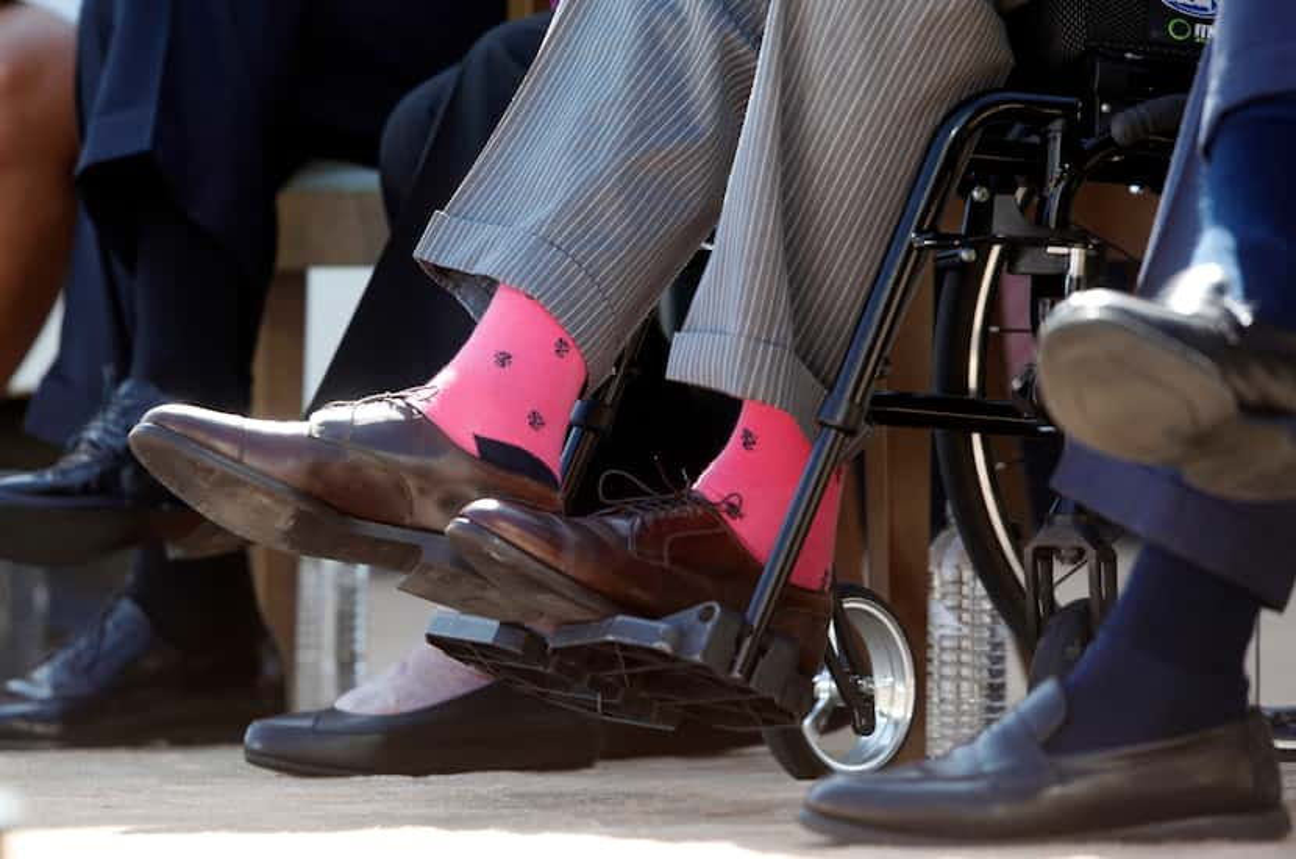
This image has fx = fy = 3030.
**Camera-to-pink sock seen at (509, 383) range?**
roughly 2.02 m

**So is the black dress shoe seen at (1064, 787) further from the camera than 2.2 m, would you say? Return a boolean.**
false

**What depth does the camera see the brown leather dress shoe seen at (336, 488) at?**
roughly 1.98 m

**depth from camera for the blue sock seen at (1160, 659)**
roughly 1.76 m

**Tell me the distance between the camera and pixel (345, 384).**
roughly 2.61 m

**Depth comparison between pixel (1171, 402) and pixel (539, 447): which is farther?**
pixel (539, 447)

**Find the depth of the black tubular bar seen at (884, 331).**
roughly 1.98 m

